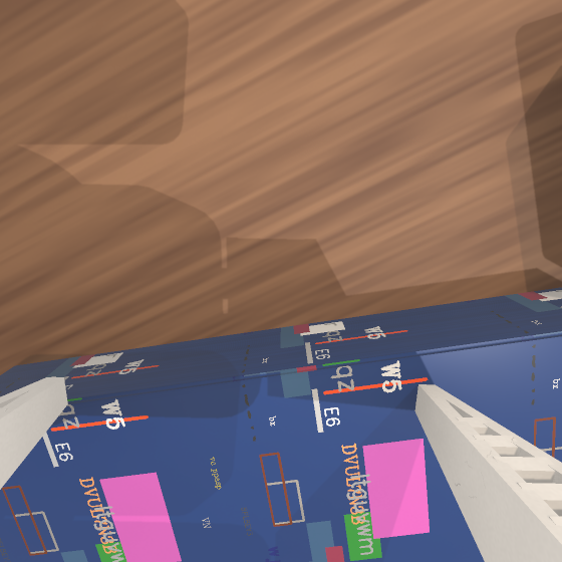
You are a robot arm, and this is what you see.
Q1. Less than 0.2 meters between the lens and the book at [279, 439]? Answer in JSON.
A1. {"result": true}

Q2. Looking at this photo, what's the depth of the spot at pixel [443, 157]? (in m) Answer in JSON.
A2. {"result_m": 0.120}

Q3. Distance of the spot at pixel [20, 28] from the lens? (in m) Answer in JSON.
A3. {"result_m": 0.111}

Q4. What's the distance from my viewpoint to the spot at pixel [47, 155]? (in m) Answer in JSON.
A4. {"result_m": 0.120}

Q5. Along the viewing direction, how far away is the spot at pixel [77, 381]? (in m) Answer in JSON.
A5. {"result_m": 0.117}

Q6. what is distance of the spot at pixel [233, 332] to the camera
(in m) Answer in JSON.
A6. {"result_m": 0.136}

